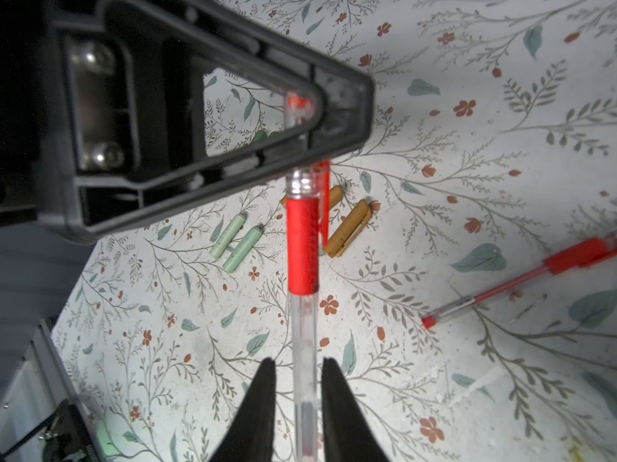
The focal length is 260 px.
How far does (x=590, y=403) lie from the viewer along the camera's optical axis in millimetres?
150

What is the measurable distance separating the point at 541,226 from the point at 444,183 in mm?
68

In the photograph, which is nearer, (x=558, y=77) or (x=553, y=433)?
(x=553, y=433)

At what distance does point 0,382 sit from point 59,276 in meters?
0.196

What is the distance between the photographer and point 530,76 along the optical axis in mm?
212

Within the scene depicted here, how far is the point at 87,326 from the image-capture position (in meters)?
0.392

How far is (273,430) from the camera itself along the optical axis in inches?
2.51

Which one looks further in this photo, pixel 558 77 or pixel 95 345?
pixel 95 345

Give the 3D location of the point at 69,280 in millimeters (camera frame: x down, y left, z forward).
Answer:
(85, 445, 470)

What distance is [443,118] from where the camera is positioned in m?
0.234

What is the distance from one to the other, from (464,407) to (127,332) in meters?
0.387

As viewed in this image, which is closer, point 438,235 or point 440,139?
point 438,235

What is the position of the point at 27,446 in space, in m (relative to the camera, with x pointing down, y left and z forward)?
(0.289, 0.401, 0.362)

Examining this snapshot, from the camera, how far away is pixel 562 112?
0.195 m

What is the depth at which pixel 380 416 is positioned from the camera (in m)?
0.191

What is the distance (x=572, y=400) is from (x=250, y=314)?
0.240 m

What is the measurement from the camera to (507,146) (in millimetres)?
205
